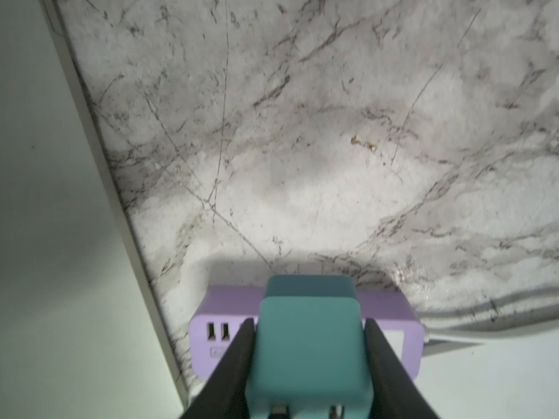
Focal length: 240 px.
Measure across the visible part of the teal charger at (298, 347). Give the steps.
Real size ≈ 3.8 cm
Edges: (254, 347), (365, 347)
Size in the image = 365 - 254 = 111 px
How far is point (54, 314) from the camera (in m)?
0.17
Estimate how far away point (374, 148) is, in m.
0.17
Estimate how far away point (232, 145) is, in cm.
16.4
